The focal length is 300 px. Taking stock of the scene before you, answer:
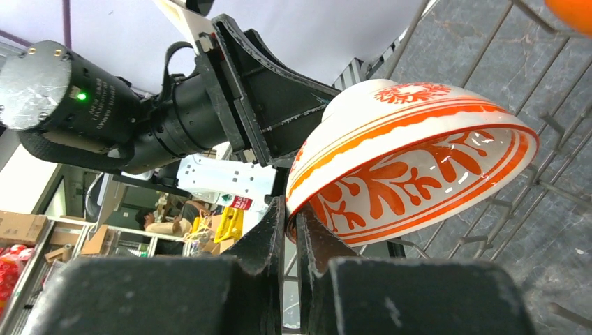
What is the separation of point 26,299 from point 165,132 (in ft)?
10.916

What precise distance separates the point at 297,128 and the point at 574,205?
0.226 m

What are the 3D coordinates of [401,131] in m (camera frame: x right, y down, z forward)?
(0.035, -0.012, 0.100)

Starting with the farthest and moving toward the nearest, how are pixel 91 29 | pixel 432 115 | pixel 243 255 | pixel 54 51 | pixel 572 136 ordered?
pixel 91 29
pixel 572 136
pixel 54 51
pixel 432 115
pixel 243 255

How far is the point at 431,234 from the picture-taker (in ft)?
1.117

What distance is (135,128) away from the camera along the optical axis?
0.229 m

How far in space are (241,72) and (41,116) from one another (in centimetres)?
11.8

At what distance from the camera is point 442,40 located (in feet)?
1.333

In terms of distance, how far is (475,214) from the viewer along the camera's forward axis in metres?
0.302

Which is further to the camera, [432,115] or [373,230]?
[373,230]

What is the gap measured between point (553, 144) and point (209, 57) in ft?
0.958

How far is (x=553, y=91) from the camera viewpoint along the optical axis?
0.881 ft

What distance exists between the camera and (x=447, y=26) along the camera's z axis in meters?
0.404

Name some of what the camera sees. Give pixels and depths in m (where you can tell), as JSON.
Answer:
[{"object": "orange bowl", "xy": [574, 10]}, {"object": "tilted white bowl", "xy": [419, 150]}, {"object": "marbled table", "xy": [558, 279], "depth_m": 0.231}, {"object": "small green light", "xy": [82, 95], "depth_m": 0.173}]

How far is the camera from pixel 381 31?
56.3 centimetres

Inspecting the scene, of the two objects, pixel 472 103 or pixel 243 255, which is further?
pixel 472 103

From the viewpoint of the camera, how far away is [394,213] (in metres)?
0.180

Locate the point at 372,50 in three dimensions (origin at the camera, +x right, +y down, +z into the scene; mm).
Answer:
(154, -233, 593)
